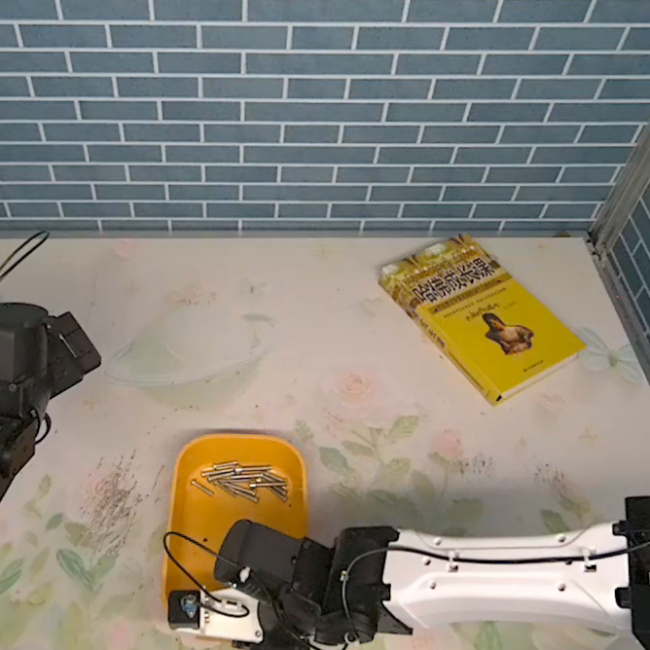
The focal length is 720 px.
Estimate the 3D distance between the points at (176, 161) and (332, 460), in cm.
53.1
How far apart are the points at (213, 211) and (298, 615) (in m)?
0.746
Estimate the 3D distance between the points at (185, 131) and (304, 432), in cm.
49.1
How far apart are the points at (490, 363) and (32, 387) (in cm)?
67.1
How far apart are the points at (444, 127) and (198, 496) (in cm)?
66.1
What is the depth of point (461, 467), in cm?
96.5
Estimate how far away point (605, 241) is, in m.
1.258
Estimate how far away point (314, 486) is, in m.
0.938
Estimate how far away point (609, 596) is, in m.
0.453
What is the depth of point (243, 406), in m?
1.025
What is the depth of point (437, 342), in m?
1.080
